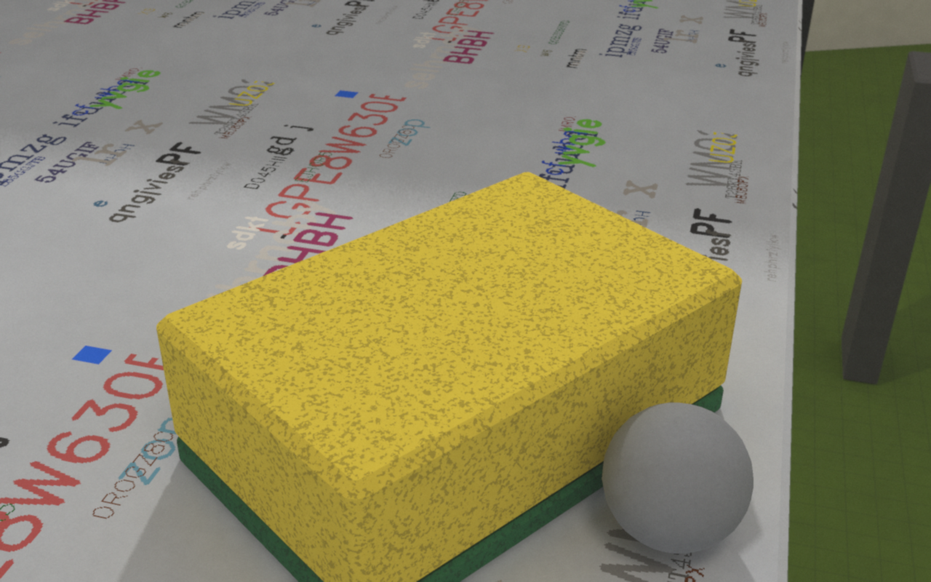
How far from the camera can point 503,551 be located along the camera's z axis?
193 millimetres

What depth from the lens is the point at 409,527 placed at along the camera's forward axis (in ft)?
0.558

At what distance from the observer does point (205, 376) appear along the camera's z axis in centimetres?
18.6

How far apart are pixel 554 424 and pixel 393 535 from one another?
0.117 ft

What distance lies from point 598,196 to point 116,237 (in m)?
0.136

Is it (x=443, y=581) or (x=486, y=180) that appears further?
(x=486, y=180)

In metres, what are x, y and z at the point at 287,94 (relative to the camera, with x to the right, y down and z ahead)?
(-0.063, -0.070, 0.379)

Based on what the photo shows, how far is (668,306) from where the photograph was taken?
201 millimetres

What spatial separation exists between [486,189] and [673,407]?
2.96 inches

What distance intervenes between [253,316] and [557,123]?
0.186 metres

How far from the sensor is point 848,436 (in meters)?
1.574

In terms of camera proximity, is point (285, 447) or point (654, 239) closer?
point (285, 447)

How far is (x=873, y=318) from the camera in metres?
1.617

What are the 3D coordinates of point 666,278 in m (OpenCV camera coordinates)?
(0.039, -0.002, 0.209)

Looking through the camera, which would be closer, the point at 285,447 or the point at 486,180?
the point at 285,447

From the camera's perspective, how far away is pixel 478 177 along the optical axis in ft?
1.062

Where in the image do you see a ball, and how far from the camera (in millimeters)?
(678,478), 179 millimeters

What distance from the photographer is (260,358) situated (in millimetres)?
186
